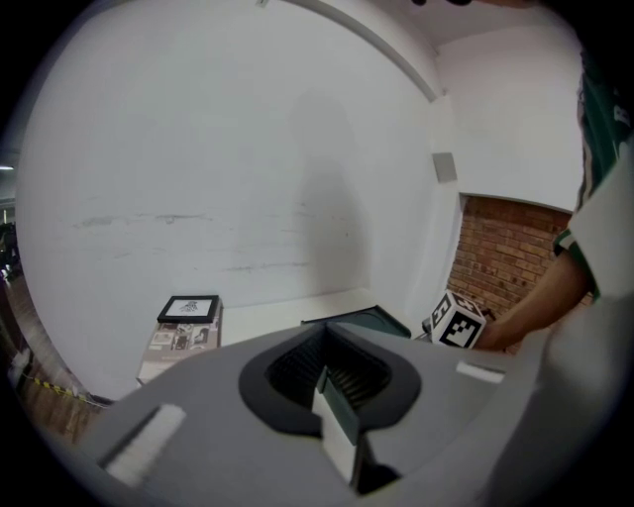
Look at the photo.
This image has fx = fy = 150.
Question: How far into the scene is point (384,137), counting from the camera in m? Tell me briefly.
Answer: Maybe 0.548 meters.

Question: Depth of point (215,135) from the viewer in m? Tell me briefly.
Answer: Maybe 0.288 meters.

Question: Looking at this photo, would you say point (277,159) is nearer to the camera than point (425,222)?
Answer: yes

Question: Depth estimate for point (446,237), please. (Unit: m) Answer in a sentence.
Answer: It's about 0.849 meters away.

